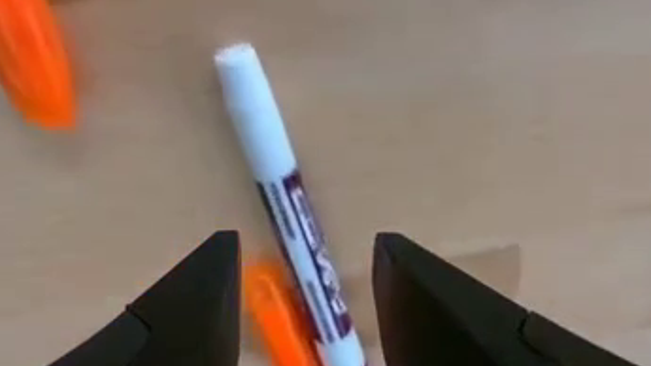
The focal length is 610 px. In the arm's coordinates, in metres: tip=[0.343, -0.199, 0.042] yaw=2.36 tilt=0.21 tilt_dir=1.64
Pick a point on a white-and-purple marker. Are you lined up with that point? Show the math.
White-and-purple marker: pixel (295, 227)
Where the gripper would land: (285, 180)
Gap right in the image: about 0.002 m
Gap up in the image: about -0.012 m
Image right, in the arm's axes = (cos(yaw), sin(yaw)) = (cos(2.36), sin(2.36)) = (-0.710, 0.704)
Image up, in the arm's axes = (-sin(yaw), cos(yaw)) = (-0.704, -0.710)
Move = gap right * image right + gap up * image up = 0.002 * (-0.710, 0.704) + (-0.012) * (-0.704, -0.710) = (0.007, 0.010) m
Target = tip + move = (0.343, -0.199) + (0.007, 0.010) = (0.350, -0.189) m
Distance to move = sqrt(0.007^2 + 0.010^2) = 0.012 m
Lined up (within 0.02 m)? 0.012 < 0.02, so yes
